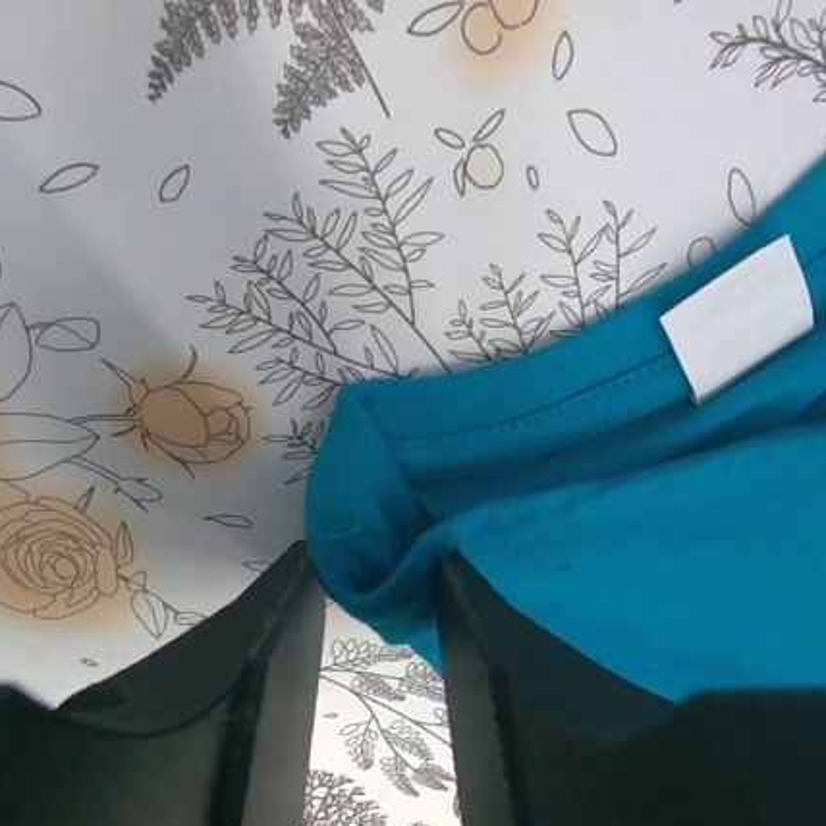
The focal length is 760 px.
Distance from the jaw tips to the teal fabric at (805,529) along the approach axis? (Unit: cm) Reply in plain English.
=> Moving straight along its axis, the tool tip reaches the level of the teal fabric at (805,529) after 1.4 centimetres.
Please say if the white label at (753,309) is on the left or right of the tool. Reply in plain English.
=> To reach the white label at (753,309), the hand has to go right.
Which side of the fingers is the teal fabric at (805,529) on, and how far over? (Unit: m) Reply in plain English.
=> With respect to the gripper tips, the lateral displacement of the teal fabric at (805,529) is 0.094 metres right.
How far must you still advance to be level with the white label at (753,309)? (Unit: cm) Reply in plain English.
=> The forward offset of the white label at (753,309) from the gripper's fingertips along the tool axis is 3.2 centimetres.
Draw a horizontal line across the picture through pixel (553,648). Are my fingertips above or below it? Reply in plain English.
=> In the picture, the fingertips are above pixel (553,648).
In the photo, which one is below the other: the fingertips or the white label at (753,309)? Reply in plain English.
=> The fingertips appear below the white label at (753,309) in the photo.
